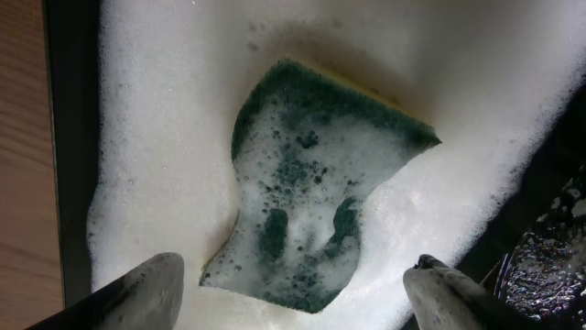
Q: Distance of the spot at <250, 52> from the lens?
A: 12.0 cm
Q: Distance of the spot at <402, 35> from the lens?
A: 11.7 cm
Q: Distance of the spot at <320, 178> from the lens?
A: 13.1 cm
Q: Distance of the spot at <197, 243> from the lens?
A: 16.4 cm
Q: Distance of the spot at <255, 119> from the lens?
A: 12.0 cm
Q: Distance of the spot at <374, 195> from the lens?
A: 15.0 cm
